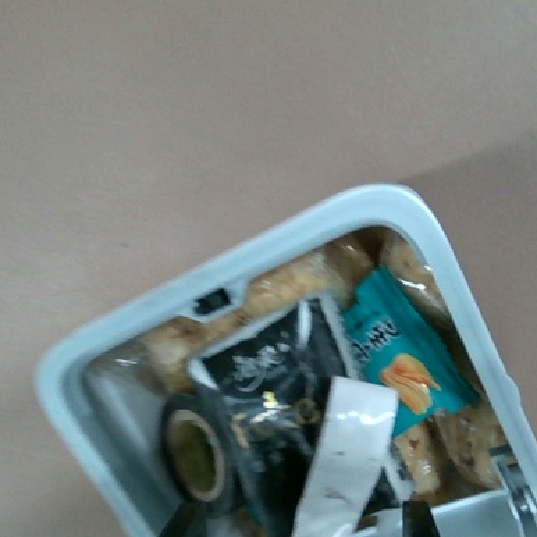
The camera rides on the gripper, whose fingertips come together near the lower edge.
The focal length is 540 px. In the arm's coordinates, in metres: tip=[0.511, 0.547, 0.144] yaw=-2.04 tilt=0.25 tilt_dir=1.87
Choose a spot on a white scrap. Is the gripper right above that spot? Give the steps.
White scrap: at (338, 486)
Going straight down, the gripper lands at: (320, 479)
Gap right in the image: about 0.007 m
Gap up in the image: about -0.002 m
Image right, in the arm's axes = (cos(yaw), sin(yaw)) = (cos(-2.04), sin(-2.04)) = (-0.452, -0.892)
Image up, in the arm's axes = (-sin(yaw), cos(yaw)) = (0.892, -0.452)
Move = gap right * image right + gap up * image up = 0.007 * (-0.452, -0.892) + (-0.002) * (0.892, -0.452) = (-0.005, -0.005) m
New position = tip + move = (0.511, 0.547) + (-0.005, -0.005) = (0.506, 0.542) m
Length of the move = sqrt((-0.005)^2 + (-0.005)^2) = 0.007 m
Lined up (within 0.02 m)? 0.007 < 0.02, so yes
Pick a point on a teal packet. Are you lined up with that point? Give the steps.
Teal packet: at (398, 358)
Going straight down, the gripper lands at: (320, 479)
Gap right in the image: about 0.025 m
Gap up in the image: about 0.039 m
Image right, in the arm's axes = (cos(yaw), sin(yaw)) = (cos(-2.04), sin(-2.04)) = (-0.452, -0.892)
Image up, in the arm's axes = (-sin(yaw), cos(yaw)) = (0.892, -0.452)
Move = gap right * image right + gap up * image up = 0.025 * (-0.452, -0.892) + 0.039 * (0.892, -0.452) = (0.023, -0.040) m
New position = tip + move = (0.511, 0.547) + (0.023, -0.040) = (0.534, 0.507) m
Length of the move = sqrt(0.023^2 + (-0.040)^2) = 0.046 m
Lined up (within 0.02 m)? 0.046 >= 0.02, so no
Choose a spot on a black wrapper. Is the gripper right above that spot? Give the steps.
Black wrapper: at (269, 397)
Going straight down, the gripper lands at: (320, 479)
Gap right in the image: about -0.020 m
Gap up in the image: about 0.026 m
Image right, in the arm's axes = (cos(yaw), sin(yaw)) = (cos(-2.04), sin(-2.04)) = (-0.452, -0.892)
Image up, in the arm's axes = (-sin(yaw), cos(yaw)) = (0.892, -0.452)
Move = gap right * image right + gap up * image up = -0.020 * (-0.452, -0.892) + 0.026 * (0.892, -0.452) = (0.032, 0.006) m
New position = tip + move = (0.511, 0.547) + (0.032, 0.006) = (0.543, 0.553) m
Length of the move = sqrt(0.032^2 + 0.006^2) = 0.033 m
Lined up (within 0.02 m)? 0.033 >= 0.02, so no
